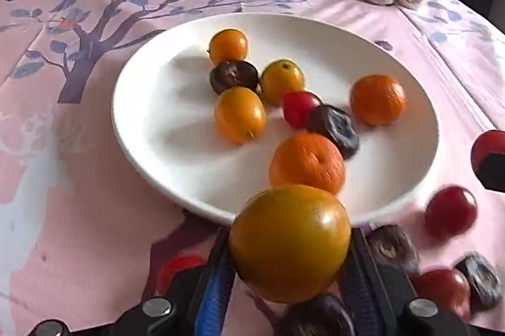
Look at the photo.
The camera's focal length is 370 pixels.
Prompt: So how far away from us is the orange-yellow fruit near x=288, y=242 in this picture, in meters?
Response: roughly 0.097 m

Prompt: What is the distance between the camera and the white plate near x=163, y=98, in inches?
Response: roughly 11.1 in

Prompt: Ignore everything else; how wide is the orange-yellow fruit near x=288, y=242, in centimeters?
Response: roughly 3.6 cm

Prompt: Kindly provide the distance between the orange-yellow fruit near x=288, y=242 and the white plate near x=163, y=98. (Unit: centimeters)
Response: roughly 22.1 cm

